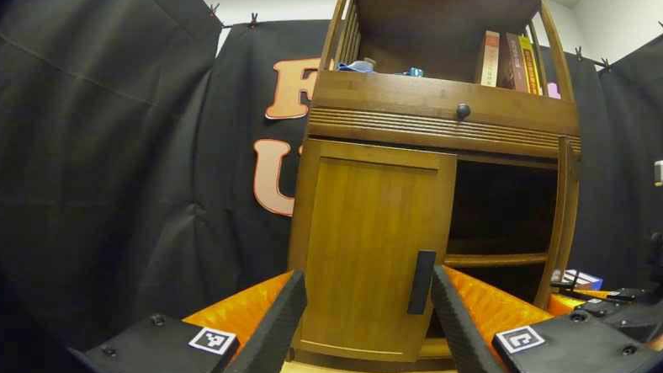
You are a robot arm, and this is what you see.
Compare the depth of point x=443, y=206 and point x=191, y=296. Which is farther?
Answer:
point x=191, y=296
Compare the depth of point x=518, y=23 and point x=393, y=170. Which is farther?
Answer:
point x=518, y=23
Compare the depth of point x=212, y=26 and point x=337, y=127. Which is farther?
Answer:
point x=212, y=26
